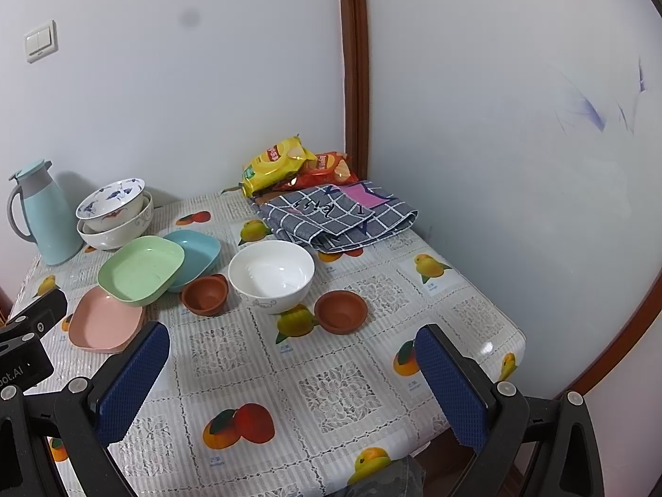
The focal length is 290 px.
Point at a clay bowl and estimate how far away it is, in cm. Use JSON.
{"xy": [339, 310], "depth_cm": 39.3}
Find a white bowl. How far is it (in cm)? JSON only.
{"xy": [272, 272], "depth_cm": 46.1}
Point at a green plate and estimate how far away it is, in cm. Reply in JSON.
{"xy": [139, 272], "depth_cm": 44.0}
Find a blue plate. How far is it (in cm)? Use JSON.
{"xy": [201, 249], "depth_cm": 52.5}
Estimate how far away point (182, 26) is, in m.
0.505
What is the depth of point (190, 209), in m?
0.676
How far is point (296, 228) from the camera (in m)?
0.488
